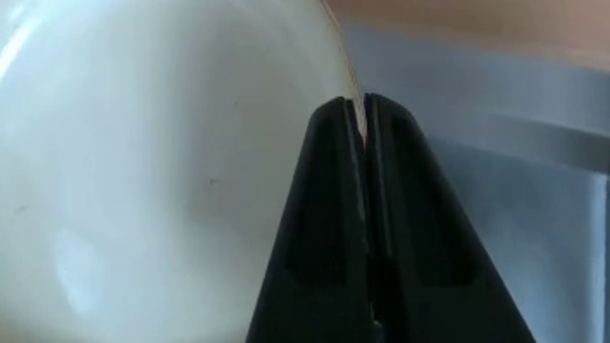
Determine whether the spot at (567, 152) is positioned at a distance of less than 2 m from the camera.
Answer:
Yes.
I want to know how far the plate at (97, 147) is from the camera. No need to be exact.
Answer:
Somewhere near 0.18 m.
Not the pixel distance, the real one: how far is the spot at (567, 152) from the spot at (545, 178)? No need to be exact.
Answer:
Roughly 0.12 m in a straight line.
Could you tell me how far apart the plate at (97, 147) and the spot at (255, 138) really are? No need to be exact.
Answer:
I get 0.05 m.
